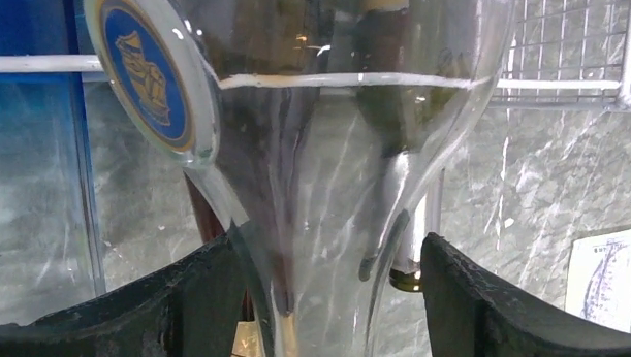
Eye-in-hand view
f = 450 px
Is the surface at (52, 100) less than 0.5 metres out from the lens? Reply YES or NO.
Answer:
YES
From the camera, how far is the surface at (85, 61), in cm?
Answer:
11.7 centimetres
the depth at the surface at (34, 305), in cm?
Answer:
23.1 centimetres
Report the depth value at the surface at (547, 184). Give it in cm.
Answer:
32.7 centimetres
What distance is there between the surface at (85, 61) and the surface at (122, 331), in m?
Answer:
0.076 metres
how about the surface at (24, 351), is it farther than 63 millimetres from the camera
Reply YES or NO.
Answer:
NO
